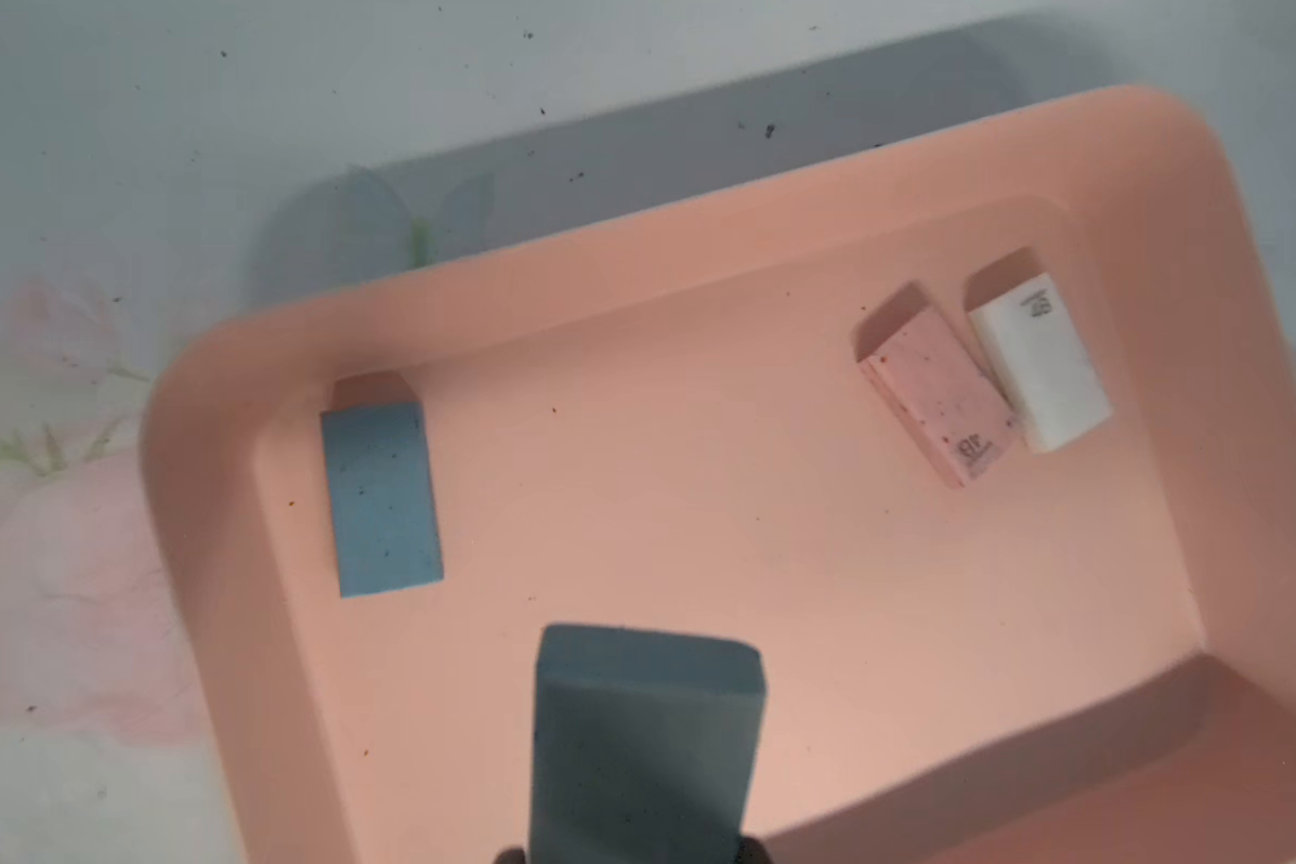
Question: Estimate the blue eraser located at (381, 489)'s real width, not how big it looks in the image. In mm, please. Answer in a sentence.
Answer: Width-wise, the blue eraser located at (381, 489) comes in at 25 mm.

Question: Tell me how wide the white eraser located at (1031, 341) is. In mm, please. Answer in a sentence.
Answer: Edge to edge, the white eraser located at (1031, 341) spans 28 mm.

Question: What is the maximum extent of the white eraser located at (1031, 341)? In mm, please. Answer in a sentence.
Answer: End to end, the white eraser located at (1031, 341) spans about 45 mm.

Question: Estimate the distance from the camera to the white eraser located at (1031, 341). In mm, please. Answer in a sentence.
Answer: From where the picture was taken, the white eraser located at (1031, 341) is about 215 mm away.

